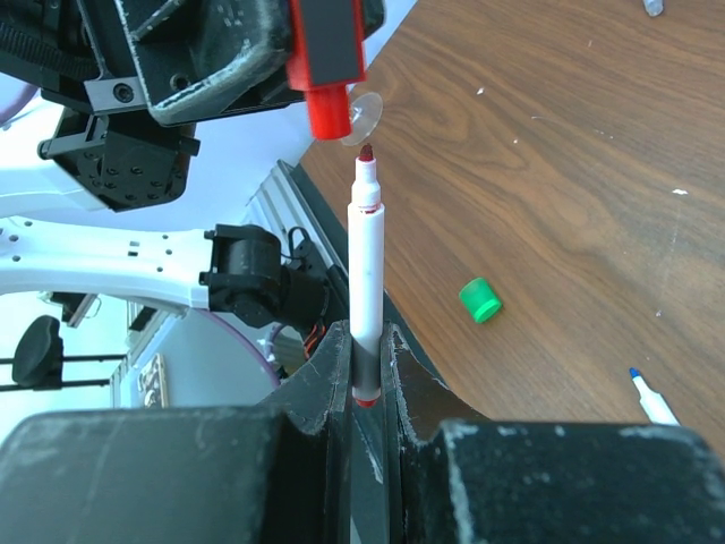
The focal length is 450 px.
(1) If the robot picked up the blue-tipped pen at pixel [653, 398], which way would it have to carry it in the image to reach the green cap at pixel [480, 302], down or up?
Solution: up
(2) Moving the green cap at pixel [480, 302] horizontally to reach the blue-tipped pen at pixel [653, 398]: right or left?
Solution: right
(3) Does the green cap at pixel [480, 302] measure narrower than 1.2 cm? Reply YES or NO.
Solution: NO
